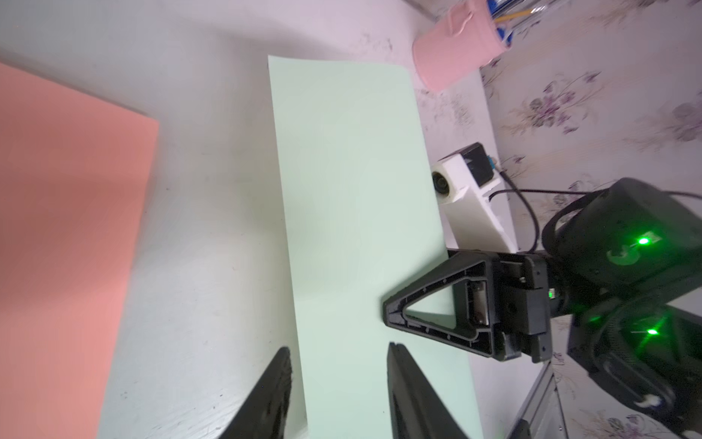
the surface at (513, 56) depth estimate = 611mm
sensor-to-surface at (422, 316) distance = 188mm
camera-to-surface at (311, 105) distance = 175mm
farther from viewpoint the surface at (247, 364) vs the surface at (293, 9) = the surface at (293, 9)
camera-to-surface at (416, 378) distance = 77mm
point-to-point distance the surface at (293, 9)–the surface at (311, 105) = 171mm
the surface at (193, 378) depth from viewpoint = 169mm
